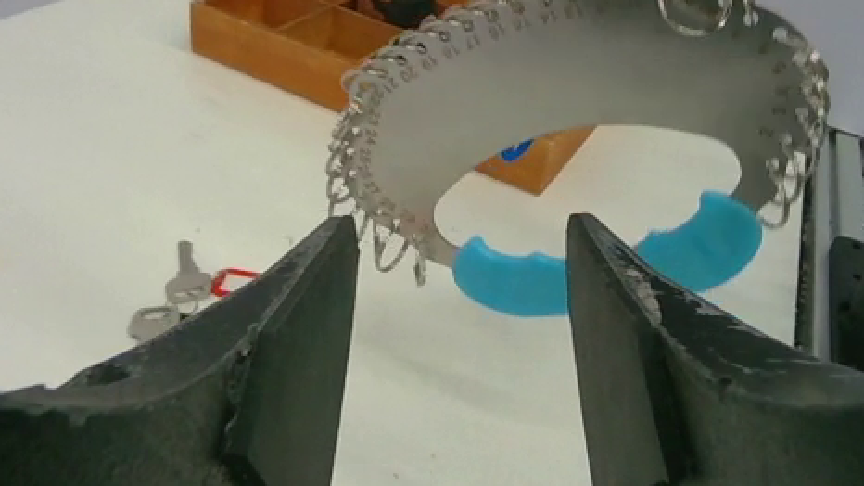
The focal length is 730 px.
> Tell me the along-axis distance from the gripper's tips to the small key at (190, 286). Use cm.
roughly 11.7 centimetres
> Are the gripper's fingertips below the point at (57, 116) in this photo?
yes
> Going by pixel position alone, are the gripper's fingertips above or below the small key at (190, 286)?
above
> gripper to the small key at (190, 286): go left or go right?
left
